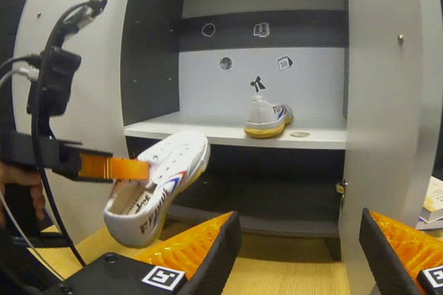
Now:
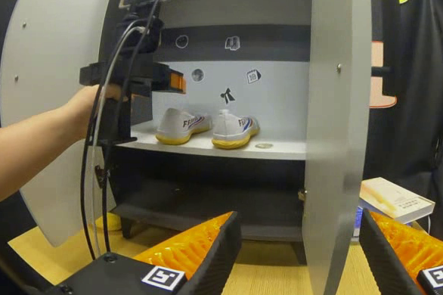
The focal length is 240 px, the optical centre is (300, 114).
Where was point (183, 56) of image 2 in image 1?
[210, 44]
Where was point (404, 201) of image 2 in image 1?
[442, 194]
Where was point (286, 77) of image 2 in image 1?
[320, 64]
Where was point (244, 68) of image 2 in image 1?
[275, 55]
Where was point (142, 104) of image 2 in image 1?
[168, 95]
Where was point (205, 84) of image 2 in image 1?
[234, 72]
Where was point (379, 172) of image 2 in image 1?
hidden
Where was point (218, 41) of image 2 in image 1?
[247, 28]
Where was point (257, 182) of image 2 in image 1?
[290, 174]
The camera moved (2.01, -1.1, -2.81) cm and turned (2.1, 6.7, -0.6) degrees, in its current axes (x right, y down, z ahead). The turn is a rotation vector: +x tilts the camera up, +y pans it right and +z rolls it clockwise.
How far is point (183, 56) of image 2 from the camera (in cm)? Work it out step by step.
Match in image 1: (210, 44)
Lens distortion: too large to triangulate
Depth by eye ≈ 64.0 cm
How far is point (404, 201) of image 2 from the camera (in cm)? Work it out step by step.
Match in image 1: (442, 194)
Lens distortion: too large to triangulate
Depth by eye ≈ 65.0 cm
